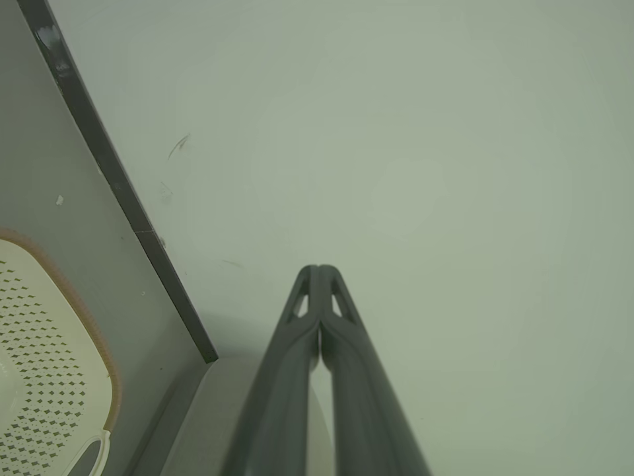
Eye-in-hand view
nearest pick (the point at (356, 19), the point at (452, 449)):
the point at (356, 19)
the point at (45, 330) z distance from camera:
0.396 m
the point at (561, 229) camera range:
0.516 m
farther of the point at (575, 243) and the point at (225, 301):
the point at (225, 301)
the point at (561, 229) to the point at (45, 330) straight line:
0.775 m
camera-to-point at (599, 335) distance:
0.619 m
